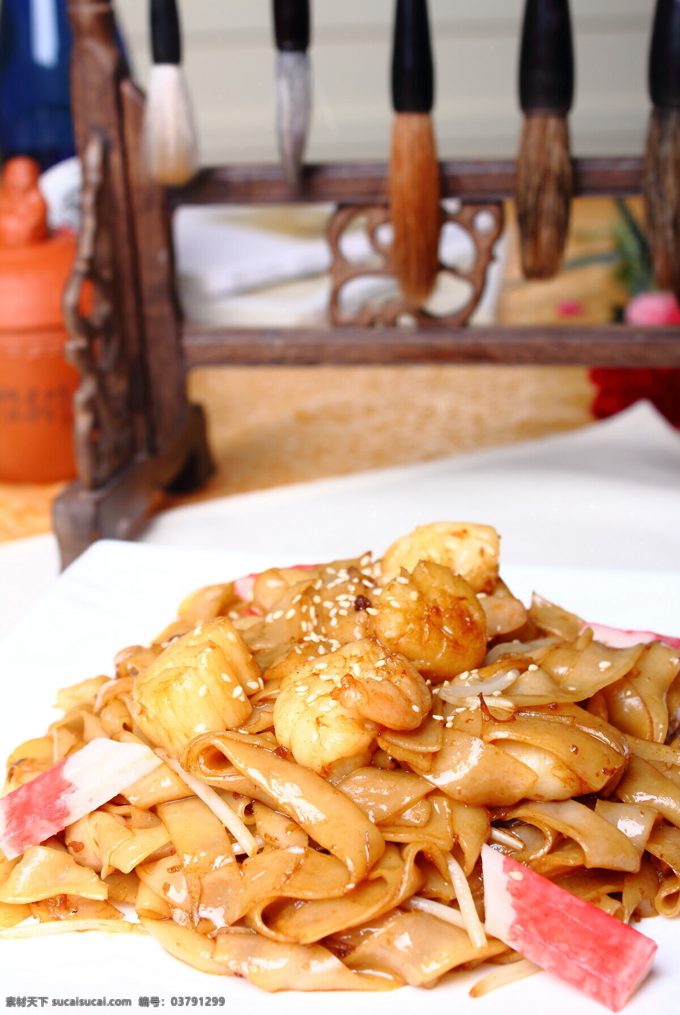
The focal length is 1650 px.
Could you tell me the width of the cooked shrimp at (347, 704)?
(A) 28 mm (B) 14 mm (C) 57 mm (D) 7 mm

A

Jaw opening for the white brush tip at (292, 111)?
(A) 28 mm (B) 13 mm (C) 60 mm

B

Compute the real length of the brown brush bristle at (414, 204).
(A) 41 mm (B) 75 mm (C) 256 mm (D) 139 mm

B

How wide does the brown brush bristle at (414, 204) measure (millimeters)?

20 mm

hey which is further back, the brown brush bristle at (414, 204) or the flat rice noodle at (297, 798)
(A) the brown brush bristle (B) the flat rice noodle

A

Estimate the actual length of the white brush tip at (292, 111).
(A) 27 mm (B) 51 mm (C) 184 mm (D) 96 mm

B

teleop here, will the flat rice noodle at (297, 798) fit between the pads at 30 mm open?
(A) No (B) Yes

B

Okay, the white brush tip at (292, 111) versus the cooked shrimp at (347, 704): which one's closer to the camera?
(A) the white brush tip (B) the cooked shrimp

B

